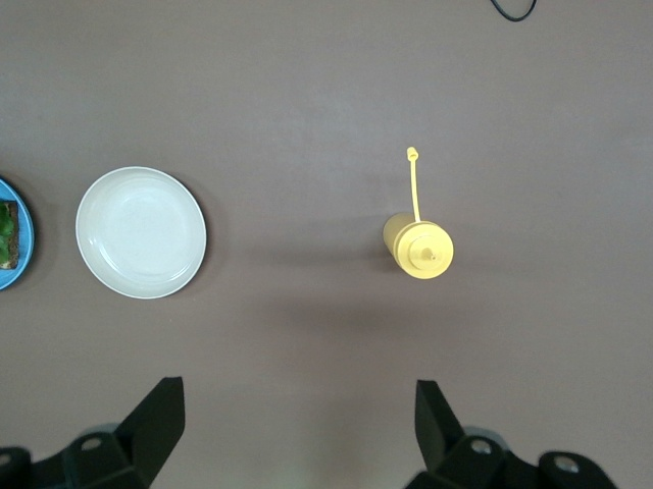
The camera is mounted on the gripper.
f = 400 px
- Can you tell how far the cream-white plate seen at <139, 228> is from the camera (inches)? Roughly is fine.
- Maybe 24 inches.
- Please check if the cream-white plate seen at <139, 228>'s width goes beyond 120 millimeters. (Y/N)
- Y
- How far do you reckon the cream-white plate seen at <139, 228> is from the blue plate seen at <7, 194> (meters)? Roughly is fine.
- That's roughly 0.20 meters.
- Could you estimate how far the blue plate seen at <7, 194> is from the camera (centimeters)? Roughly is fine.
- 59 centimeters or so.
